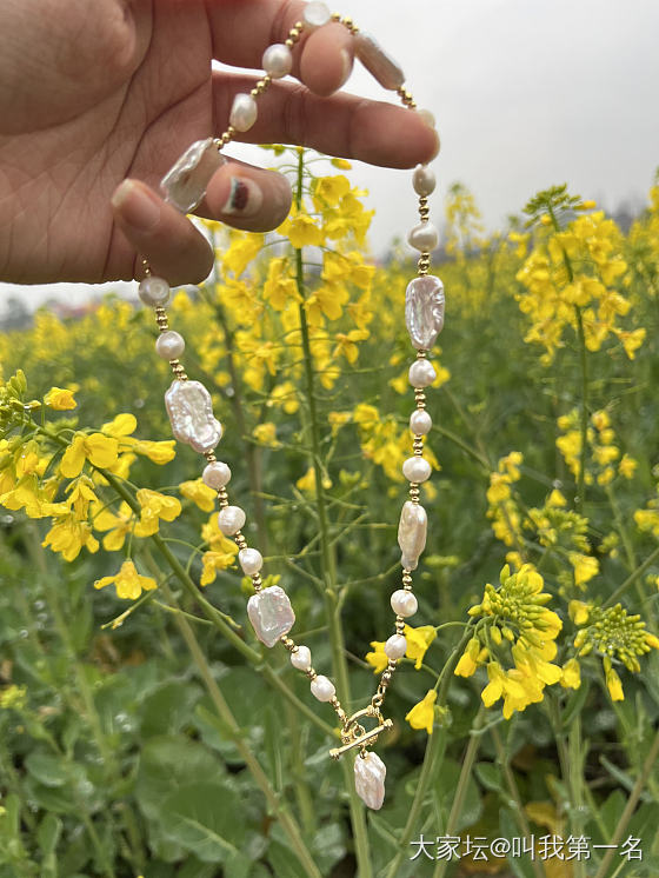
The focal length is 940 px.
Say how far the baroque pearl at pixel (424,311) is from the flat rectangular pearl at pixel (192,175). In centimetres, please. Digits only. 7.8
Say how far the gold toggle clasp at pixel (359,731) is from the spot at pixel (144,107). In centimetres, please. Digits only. 21.3
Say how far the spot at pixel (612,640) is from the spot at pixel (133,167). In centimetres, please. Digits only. 21.2
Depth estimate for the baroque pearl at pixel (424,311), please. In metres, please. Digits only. 0.284
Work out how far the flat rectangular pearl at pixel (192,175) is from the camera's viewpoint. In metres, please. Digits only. 0.260
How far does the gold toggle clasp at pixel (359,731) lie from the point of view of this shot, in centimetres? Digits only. 29.2
